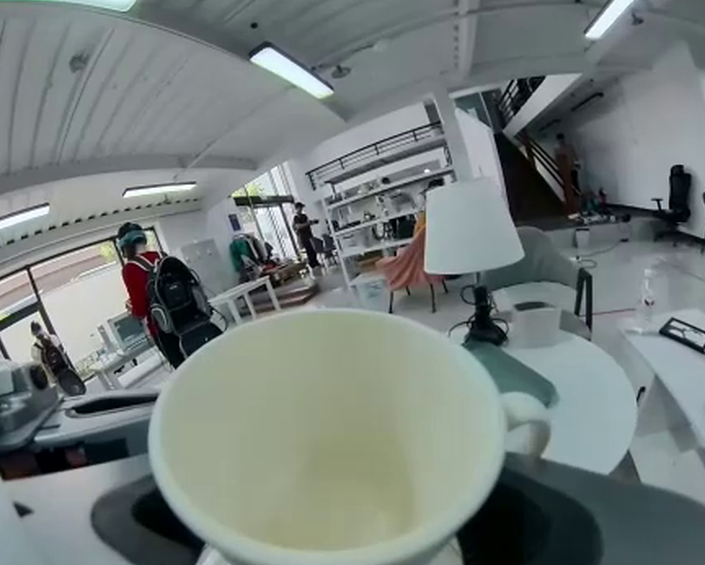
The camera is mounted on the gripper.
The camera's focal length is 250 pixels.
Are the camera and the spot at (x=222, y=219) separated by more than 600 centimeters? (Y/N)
N
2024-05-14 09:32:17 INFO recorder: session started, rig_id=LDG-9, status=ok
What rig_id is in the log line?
LDG-9
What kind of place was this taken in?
It's a large, open indoor space with white walls, tables, shelving and a staircase.
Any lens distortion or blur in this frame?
Yes, there's strong wide-angle distortion and the image is a bit soft.
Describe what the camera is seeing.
An empty off-white cup fills the foreground, with a white table lamp on a round table behind it and people, shelves and a staircase in a large bright room.
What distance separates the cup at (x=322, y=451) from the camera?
9 centimeters
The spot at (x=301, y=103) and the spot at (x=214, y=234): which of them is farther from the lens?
the spot at (x=214, y=234)
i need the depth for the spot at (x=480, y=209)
45 centimeters
